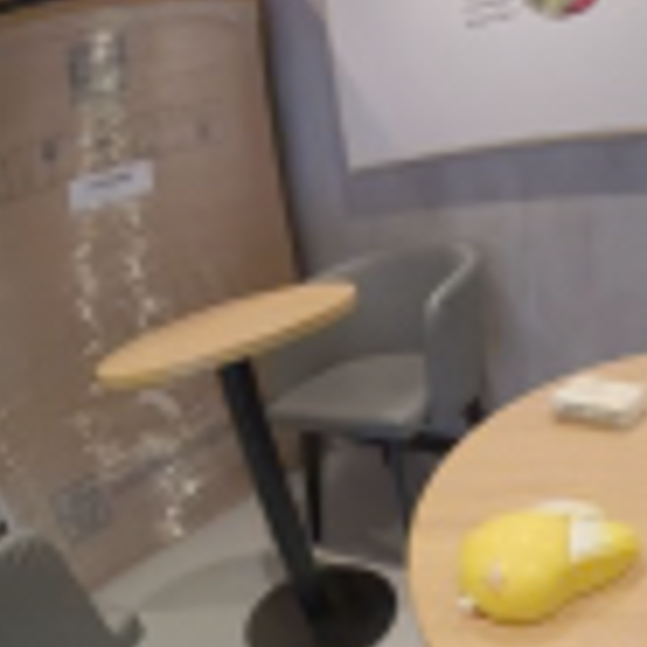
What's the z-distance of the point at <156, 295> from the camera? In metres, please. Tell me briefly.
2.02 m from the camera.

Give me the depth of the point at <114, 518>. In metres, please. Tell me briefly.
1.98 m or so.

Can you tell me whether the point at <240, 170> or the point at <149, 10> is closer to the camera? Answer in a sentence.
The point at <149, 10> is nearer the lens.

